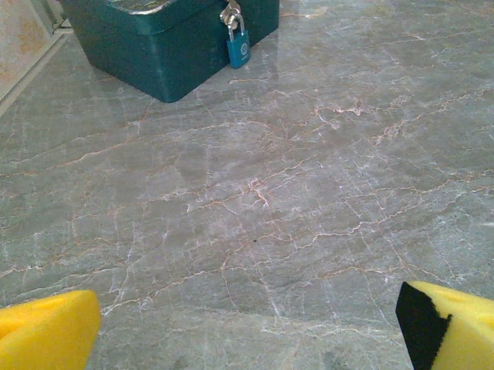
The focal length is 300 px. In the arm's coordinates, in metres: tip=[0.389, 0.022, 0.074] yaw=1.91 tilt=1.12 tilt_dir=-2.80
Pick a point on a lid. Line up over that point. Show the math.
Lid: pixel (151, 17)
Going straight down, the gripper lands at: (250, 341)
Gap right in the picture: about -0.061 m
Gap up in the picture: about 0.178 m
Picture right, in the arm's axes = (cos(yaw), sin(yaw)) = (cos(1.91), sin(1.91)) = (-0.333, 0.943)
Picture up, in the arm's axes = (-sin(yaw), cos(yaw)) = (-0.943, -0.333)
Move = gap right * picture right + gap up * picture up = -0.061 * (-0.333, 0.943) + 0.178 * (-0.943, -0.333) = (-0.148, -0.117) m
Goal = tip + move = (0.389, 0.022) + (-0.148, -0.117) = (0.241, -0.095) m
Distance to move = sqrt((-0.148)^2 + (-0.117)^2) = 0.189 m
Already lined up (within 0.02 m)? 0.189 >= 0.02, so no
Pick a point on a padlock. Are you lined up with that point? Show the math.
Padlock: pixel (239, 45)
Going straight down, the gripper lands at: (250, 341)
Gap right in the picture: about -0.007 m
Gap up in the picture: about 0.235 m
Picture right, in the arm's axes = (cos(yaw), sin(yaw)) = (cos(1.91), sin(1.91)) = (-0.333, 0.943)
Picture up, in the arm's axes = (-sin(yaw), cos(yaw)) = (-0.943, -0.333)
Move = gap right * picture right + gap up * picture up = -0.007 * (-0.333, 0.943) + 0.235 * (-0.943, -0.333) = (-0.219, -0.085) m
Goal = tip + move = (0.389, 0.022) + (-0.219, -0.085) = (0.170, -0.063) m
Distance to move = sqrt((-0.219)^2 + (-0.085)^2) = 0.235 m
Lined up (within 0.02 m)? 0.235 >= 0.02, so no
